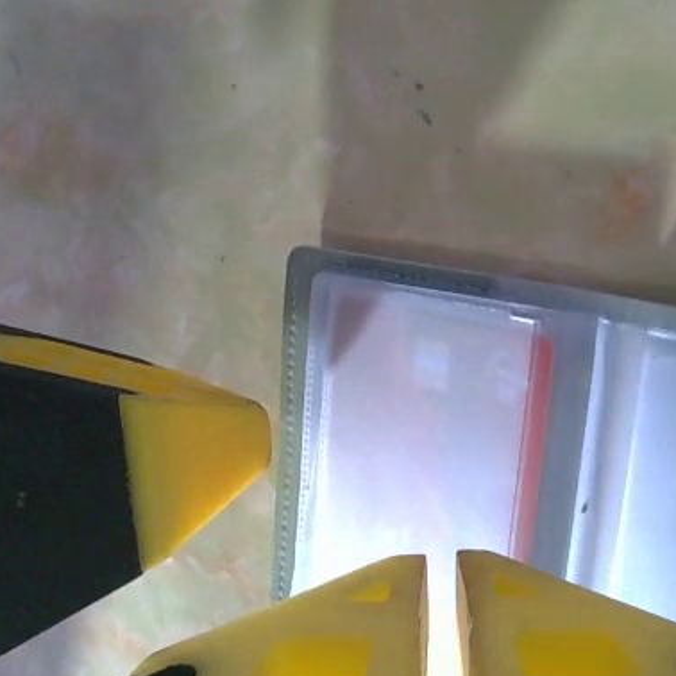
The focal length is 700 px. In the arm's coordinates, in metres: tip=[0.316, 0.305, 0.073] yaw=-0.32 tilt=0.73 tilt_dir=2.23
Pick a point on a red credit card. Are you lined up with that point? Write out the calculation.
Red credit card: pixel (533, 430)
Going straight down, the gripper lands at: (593, 492)
Error right in the picture ≈ -0.012 m
Error up in the picture ≈ 0.011 m
Picture right, in the arm's axes = (cos(yaw), sin(yaw)) = (cos(-0.32), sin(-0.32)) = (0.949, -0.315)
Picture up, in the arm's axes = (-sin(yaw), cos(yaw)) = (0.315, 0.949)
Move = error right * picture right + error up * picture up = -0.012 * (0.949, -0.315) + 0.011 * (0.315, 0.949) = (-0.008, 0.014) m
Goal = tip + move = (0.316, 0.305) + (-0.008, 0.014) = (0.308, 0.319) m
Length of the move = sqrt((-0.008)^2 + 0.014^2) = 0.016 m
Lined up (within 0.02 m)? 0.016 < 0.02, so yes
